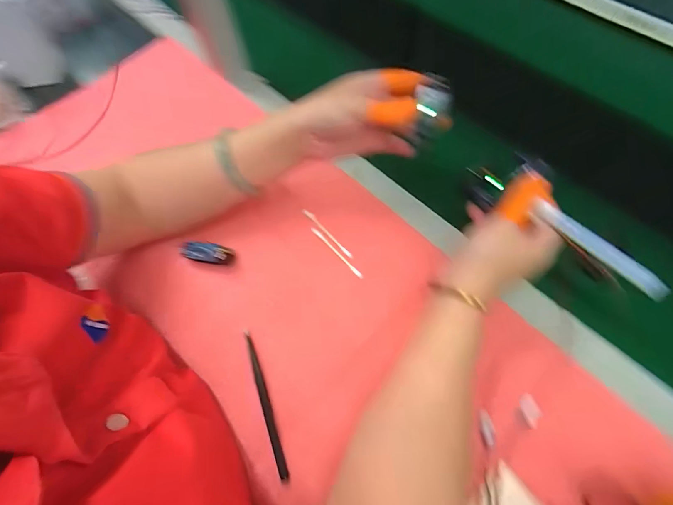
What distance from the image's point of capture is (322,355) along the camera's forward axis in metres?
0.31

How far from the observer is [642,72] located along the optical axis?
46.9 cm

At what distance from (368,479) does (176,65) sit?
22.57 inches

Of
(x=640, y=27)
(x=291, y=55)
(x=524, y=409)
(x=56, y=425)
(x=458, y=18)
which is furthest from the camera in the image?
(x=291, y=55)

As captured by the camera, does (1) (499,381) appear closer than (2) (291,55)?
Yes

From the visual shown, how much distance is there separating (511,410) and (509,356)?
4.4 cm

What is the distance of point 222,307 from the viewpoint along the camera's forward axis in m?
0.33

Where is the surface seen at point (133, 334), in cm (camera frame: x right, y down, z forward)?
(-16.6, 6.7, 26.9)

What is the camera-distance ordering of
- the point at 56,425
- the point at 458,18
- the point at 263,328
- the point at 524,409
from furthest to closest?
the point at 458,18, the point at 263,328, the point at 524,409, the point at 56,425

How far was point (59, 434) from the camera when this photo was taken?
0.17 metres

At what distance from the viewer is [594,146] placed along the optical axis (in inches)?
15.21

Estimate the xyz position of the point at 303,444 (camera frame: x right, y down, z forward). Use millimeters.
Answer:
(-29, 167, 285)

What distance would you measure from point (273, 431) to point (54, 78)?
0.59 m

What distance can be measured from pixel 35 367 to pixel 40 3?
62.0 cm

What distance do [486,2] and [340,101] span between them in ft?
1.47

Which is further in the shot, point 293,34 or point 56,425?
point 293,34

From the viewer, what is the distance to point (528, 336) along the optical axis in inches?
11.72

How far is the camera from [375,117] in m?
0.28

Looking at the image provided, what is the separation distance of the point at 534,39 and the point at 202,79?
0.53m

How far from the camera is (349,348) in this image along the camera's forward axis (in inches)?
12.33

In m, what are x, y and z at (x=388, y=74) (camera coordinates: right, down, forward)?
(0.046, -0.158, 0.291)

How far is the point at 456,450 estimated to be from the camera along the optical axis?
0.771ft
